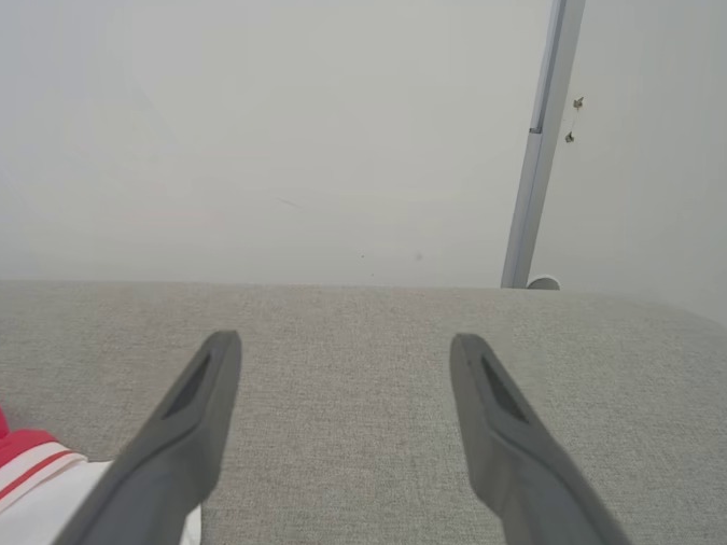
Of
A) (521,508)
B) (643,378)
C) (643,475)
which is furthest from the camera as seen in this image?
(643,378)

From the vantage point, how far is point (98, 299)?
15.81 inches

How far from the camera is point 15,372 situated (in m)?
0.32

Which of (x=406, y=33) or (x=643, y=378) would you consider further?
(x=406, y=33)

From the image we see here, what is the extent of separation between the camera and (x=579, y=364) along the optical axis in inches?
14.57

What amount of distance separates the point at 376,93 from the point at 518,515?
501 mm

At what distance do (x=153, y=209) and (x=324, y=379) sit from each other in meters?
0.34

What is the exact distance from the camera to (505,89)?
1.777ft

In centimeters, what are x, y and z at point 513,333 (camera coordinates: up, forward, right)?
(-4.5, 39.9, 11.0)

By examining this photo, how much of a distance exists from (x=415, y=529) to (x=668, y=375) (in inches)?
9.01

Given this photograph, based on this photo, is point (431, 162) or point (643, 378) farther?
point (431, 162)

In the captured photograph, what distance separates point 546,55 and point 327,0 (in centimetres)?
22.5

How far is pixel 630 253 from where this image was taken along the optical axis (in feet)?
2.21

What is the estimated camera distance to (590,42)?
551mm

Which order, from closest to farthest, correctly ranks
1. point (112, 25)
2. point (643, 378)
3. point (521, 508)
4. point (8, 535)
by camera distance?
point (521, 508), point (8, 535), point (643, 378), point (112, 25)

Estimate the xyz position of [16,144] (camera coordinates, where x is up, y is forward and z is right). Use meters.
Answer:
(0.128, 0.511, -0.348)

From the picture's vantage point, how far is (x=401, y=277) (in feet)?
2.06

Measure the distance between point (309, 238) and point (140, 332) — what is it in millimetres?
263

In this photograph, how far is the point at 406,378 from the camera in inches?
13.23

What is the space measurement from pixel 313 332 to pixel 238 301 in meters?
0.08

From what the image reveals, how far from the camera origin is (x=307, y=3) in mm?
482

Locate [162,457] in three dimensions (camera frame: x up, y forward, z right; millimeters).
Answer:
(-28, 80, -30)
